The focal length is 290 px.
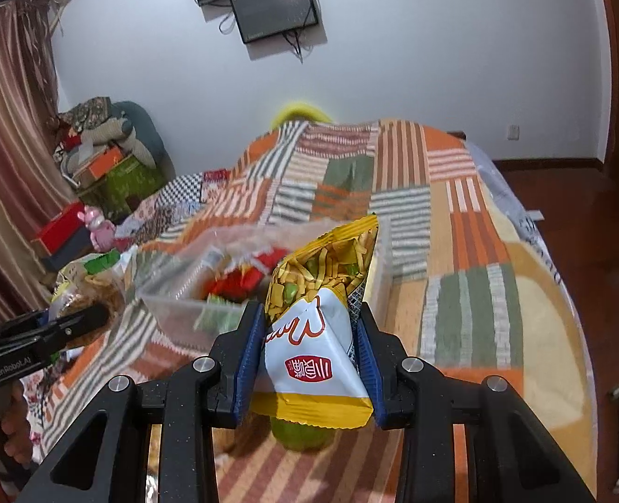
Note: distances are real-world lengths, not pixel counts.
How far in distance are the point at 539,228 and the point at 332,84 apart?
1.274 m

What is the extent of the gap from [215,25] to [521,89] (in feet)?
5.732

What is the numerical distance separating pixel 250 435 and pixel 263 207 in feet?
1.464

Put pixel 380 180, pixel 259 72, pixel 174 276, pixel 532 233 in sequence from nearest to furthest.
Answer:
pixel 174 276
pixel 532 233
pixel 380 180
pixel 259 72

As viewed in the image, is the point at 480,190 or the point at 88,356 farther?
the point at 480,190

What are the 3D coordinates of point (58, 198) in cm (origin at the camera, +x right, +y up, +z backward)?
(-158.4, 31.6, -128.3)

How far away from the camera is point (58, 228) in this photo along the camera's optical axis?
0.841 meters

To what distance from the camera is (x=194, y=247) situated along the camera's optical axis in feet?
1.204

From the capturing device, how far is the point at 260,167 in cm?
64.2

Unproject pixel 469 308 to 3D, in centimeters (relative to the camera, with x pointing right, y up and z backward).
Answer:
(15.1, -5.5, -23.9)

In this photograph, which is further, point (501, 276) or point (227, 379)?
point (501, 276)

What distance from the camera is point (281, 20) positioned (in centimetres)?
104.3

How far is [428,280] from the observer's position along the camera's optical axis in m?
0.305

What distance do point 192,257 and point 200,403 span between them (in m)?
0.324

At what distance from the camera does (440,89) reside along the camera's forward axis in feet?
4.066

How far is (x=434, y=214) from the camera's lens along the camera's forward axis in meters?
0.450

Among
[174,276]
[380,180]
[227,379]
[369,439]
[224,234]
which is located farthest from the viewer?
[380,180]

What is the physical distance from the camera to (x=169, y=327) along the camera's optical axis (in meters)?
0.293

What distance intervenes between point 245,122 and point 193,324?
149.7 cm

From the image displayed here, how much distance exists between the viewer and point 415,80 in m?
1.234

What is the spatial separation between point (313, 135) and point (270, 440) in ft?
2.236

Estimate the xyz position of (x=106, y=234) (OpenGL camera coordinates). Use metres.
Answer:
(-0.824, 0.061, -0.962)

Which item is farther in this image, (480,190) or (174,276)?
(480,190)
